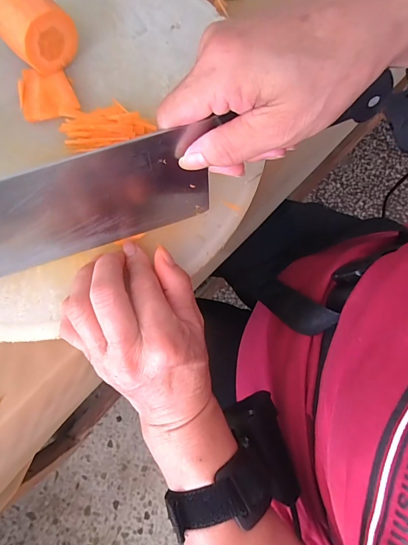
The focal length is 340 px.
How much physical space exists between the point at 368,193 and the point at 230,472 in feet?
3.558

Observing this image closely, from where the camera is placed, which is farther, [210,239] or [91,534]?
[91,534]

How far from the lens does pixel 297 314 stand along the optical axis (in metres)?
0.287

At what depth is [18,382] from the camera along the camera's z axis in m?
0.217

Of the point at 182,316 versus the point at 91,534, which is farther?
the point at 91,534

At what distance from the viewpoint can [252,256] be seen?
1.620ft

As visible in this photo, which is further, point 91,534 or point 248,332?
point 91,534

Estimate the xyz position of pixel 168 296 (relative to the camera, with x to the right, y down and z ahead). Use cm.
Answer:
(-2.3, 1.5, 21.7)

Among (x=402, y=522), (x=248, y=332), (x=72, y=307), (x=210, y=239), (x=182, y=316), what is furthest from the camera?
(x=248, y=332)

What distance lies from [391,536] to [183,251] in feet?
0.587

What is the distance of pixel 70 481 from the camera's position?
85.6cm

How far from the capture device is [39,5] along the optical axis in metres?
0.231

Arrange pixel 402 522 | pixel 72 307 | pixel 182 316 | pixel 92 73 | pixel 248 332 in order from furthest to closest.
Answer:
pixel 248 332, pixel 92 73, pixel 182 316, pixel 72 307, pixel 402 522

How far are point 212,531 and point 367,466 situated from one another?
11.3 cm

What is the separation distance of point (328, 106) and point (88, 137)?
0.180 meters

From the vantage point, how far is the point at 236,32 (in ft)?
0.447

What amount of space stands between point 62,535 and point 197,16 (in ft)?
3.451

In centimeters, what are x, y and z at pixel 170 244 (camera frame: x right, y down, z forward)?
(-2.3, -2.0, 23.9)

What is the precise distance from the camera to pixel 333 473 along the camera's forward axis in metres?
0.175

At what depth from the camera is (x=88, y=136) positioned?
25.5 cm

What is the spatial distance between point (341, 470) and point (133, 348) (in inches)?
4.74

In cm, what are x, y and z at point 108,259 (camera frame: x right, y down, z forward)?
(-5.9, -0.9, 20.9)

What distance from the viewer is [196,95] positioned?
0.150m
